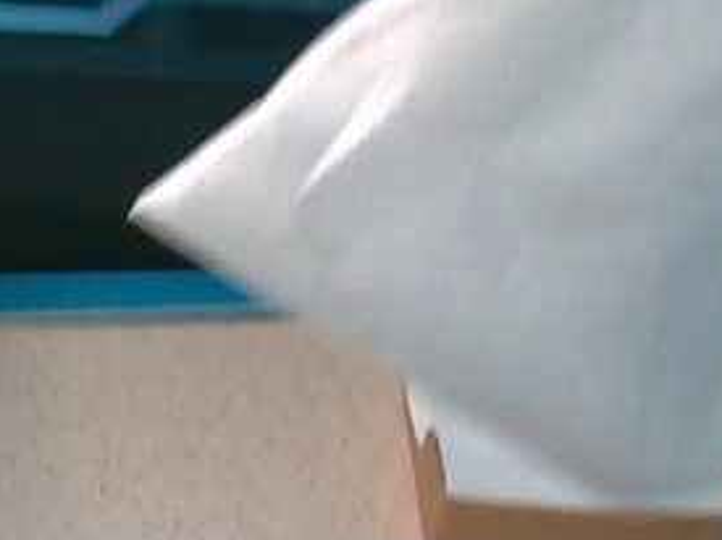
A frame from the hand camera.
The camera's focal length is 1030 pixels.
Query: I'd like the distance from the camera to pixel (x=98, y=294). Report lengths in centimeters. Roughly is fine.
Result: 81
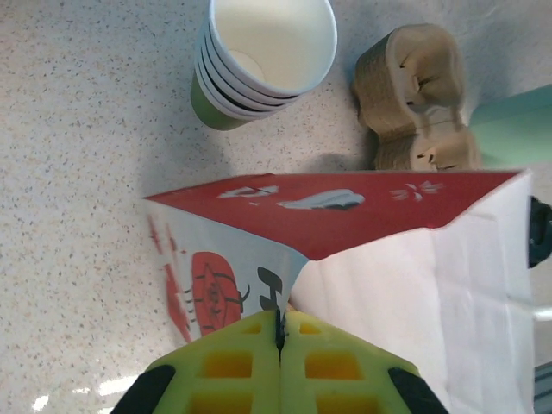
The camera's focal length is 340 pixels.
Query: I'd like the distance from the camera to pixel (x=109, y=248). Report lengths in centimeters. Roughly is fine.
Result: 33
